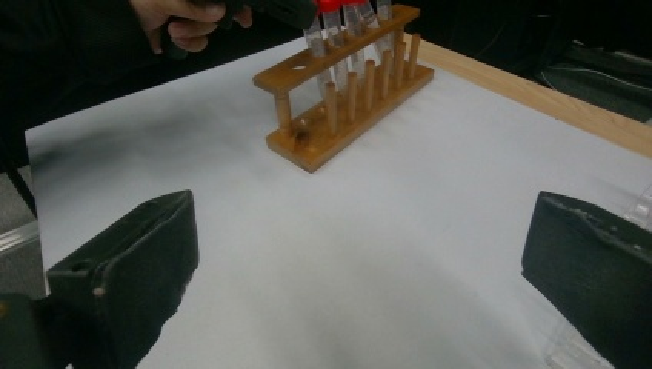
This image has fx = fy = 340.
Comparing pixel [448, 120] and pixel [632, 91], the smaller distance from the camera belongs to pixel [448, 120].
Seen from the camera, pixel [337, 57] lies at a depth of 0.332 m.
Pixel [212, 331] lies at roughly 0.227 m from the camera.
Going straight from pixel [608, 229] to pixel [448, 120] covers 0.340 m.
